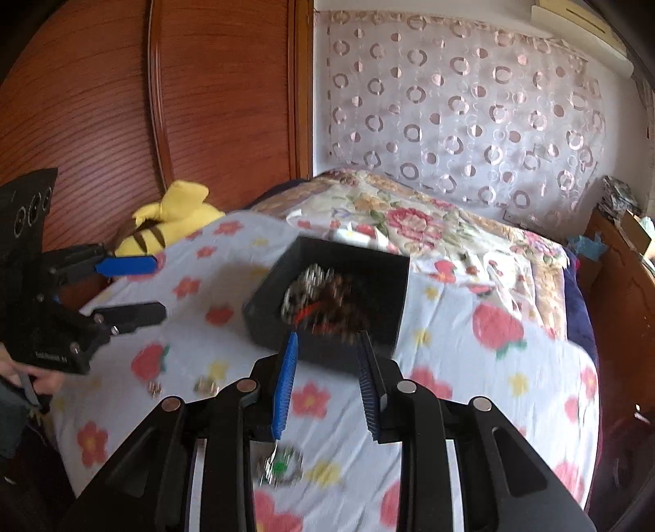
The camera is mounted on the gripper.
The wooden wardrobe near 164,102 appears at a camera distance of 54.9 centimetres.
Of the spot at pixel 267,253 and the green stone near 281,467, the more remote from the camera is the spot at pixel 267,253.
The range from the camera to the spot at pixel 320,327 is 24.3 centimetres.
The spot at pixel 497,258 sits 81.8 centimetres from the camera.
